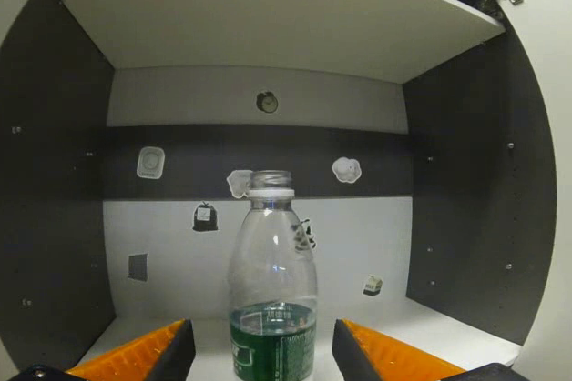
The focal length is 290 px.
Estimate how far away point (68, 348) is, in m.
0.213
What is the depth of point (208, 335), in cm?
36.7
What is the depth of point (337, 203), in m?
0.437
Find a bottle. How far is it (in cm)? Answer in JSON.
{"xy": [274, 303], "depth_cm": 16.8}
